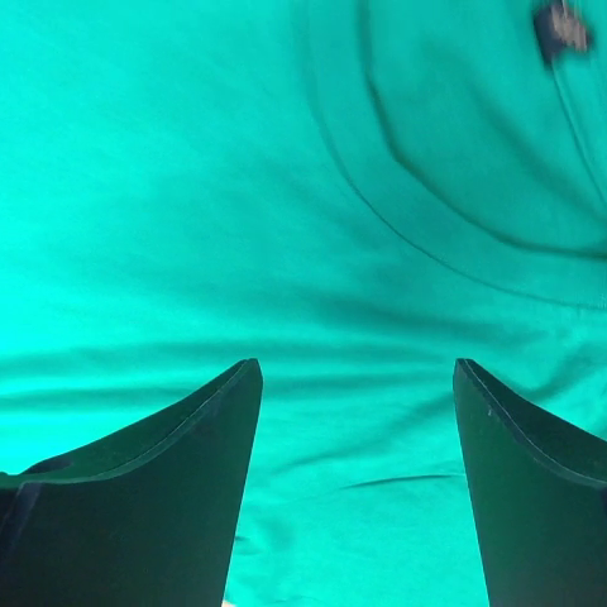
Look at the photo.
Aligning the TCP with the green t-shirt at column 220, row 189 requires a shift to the left.
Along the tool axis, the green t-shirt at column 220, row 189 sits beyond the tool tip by 2.7 inches.
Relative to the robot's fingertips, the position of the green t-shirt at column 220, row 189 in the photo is higher.
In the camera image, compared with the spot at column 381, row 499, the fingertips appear higher.
